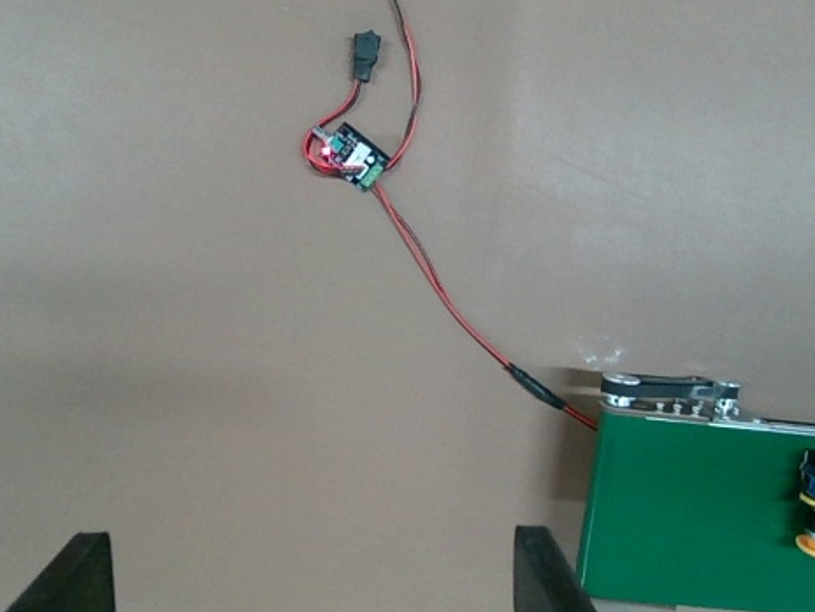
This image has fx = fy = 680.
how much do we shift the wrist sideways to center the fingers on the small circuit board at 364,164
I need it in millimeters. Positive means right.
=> 13
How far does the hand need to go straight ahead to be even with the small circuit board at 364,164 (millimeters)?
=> 397
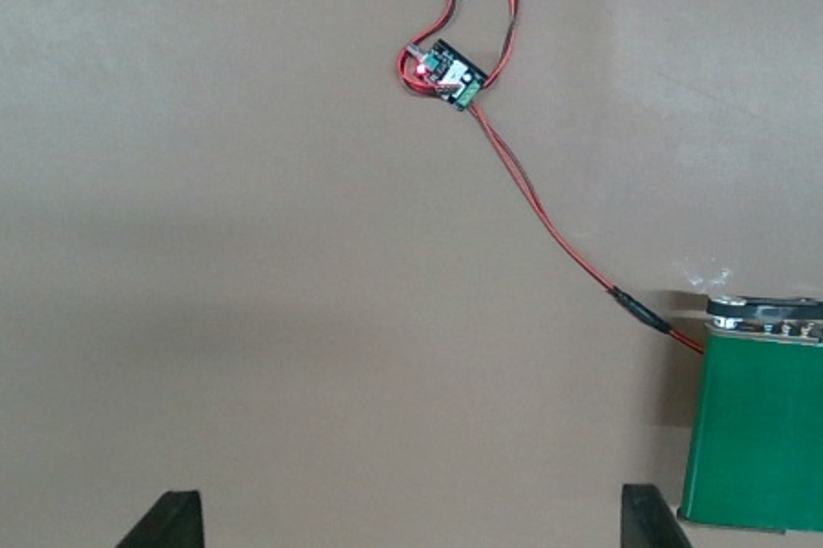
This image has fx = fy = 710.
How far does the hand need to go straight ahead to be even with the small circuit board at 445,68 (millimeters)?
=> 400
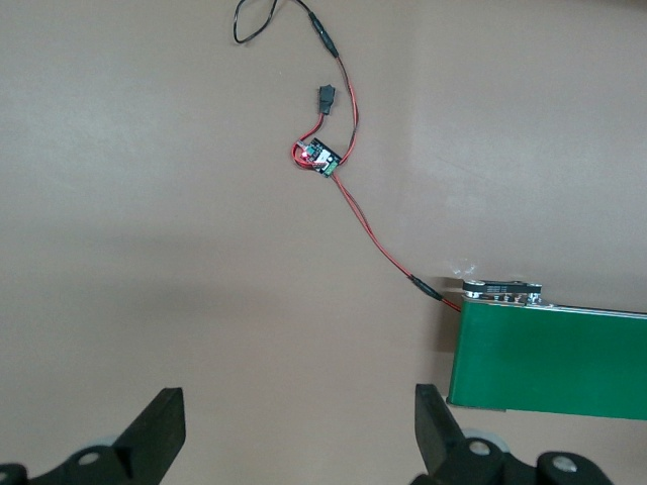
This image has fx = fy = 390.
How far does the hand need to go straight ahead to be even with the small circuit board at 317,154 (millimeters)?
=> 400
